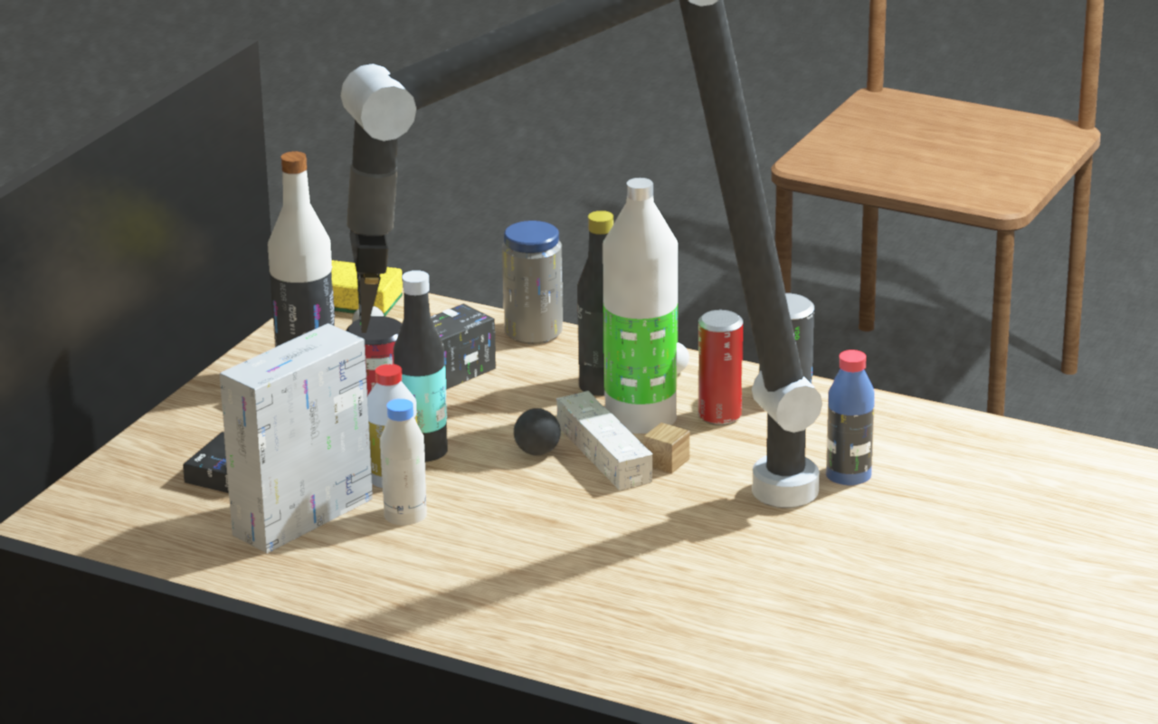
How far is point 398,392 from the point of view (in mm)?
3405

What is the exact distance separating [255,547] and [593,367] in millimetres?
527

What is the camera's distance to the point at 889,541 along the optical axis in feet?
10.90

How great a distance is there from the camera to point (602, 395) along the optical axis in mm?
3643

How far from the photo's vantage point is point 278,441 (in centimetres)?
327.4

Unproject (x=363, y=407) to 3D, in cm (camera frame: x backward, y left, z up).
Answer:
(-336.2, 24.7, -5.2)

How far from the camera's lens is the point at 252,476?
3283 millimetres

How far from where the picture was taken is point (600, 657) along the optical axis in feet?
10.23

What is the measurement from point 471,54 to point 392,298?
35.68 inches

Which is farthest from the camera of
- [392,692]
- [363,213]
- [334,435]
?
[334,435]

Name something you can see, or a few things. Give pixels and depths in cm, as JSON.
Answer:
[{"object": "bottle", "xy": [850, 423], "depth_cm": 339.9}]

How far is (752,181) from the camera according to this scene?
3195 millimetres

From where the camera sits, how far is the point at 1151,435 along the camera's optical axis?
490.6cm

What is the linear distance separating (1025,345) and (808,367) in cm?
167.8

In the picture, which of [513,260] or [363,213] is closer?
[363,213]

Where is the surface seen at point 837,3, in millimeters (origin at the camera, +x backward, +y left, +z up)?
(-6746, -593, 823)

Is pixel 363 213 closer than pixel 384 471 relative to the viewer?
Yes

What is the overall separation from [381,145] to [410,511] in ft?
1.77
